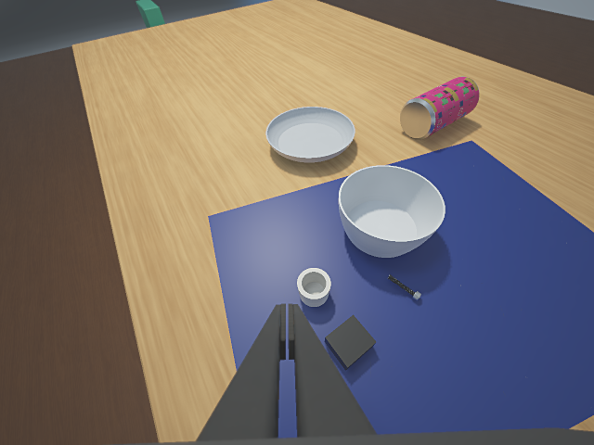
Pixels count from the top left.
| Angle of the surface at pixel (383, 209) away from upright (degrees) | 90 deg |
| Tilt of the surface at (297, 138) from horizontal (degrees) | 0 deg |
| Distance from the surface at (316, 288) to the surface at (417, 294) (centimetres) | 10 cm |
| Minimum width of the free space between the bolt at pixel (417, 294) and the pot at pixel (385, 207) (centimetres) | 2 cm |
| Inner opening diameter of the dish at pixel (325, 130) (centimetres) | 14 cm |
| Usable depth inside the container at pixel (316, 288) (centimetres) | 2 cm |
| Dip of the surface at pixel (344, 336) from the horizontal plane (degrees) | 0 deg |
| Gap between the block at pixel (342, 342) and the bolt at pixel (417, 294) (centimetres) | 6 cm |
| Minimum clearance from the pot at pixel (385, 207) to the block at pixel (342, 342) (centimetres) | 7 cm |
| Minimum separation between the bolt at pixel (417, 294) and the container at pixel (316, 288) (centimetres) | 7 cm |
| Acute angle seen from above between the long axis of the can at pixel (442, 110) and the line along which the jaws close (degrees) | 33 deg |
